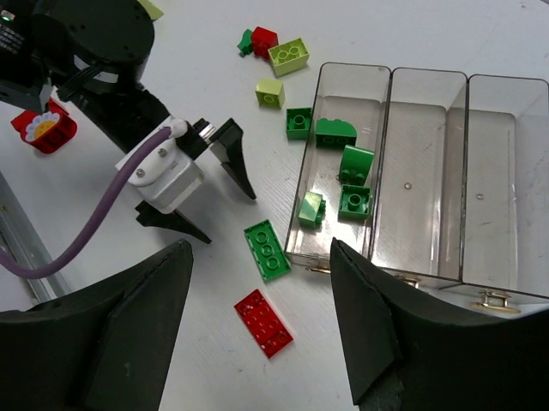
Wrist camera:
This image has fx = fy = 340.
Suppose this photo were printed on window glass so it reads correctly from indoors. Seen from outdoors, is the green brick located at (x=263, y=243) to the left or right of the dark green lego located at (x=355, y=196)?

right

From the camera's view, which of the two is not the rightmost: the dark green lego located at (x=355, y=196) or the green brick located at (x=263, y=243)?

the green brick

